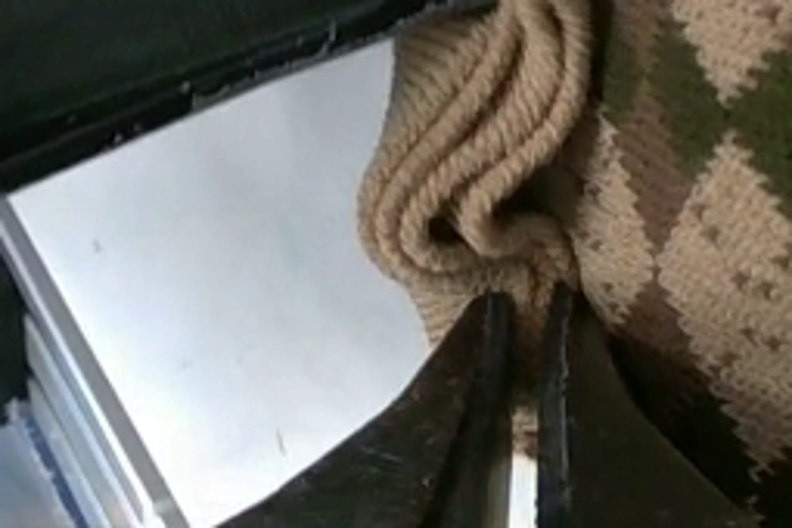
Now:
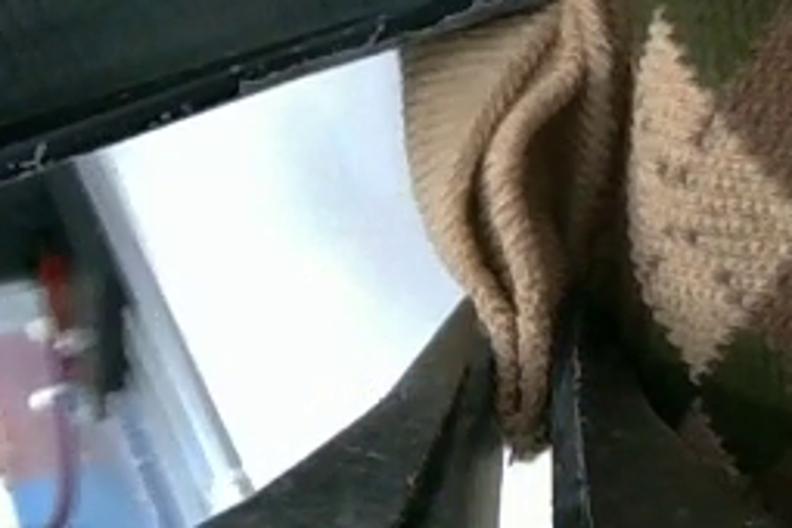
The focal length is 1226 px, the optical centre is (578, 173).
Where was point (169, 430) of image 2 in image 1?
[82, 441]
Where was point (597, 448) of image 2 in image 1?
on the gripper
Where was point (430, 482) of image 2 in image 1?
on the gripper
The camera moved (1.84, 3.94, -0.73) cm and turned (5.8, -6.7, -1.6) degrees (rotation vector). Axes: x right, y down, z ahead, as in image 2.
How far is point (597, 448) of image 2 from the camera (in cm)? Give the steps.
In image 1: it moves with the camera, so can't triangulate
Estimated depth ≈ 9.6 cm
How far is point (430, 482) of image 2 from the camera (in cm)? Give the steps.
In image 1: it moves with the camera, so can't triangulate
Estimated depth ≈ 9.3 cm
